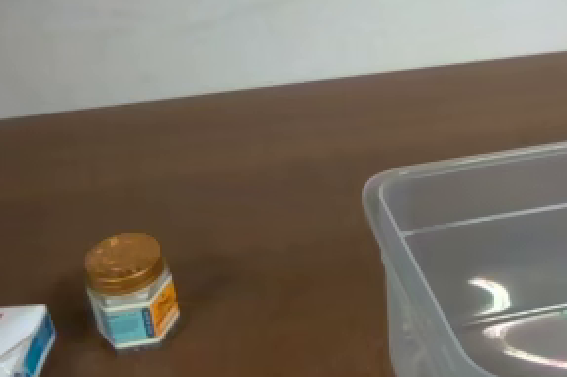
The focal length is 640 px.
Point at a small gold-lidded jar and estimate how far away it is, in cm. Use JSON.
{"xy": [131, 291], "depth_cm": 31.8}
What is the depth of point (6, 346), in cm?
29.2
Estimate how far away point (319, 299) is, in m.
0.362
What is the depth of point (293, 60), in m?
0.627
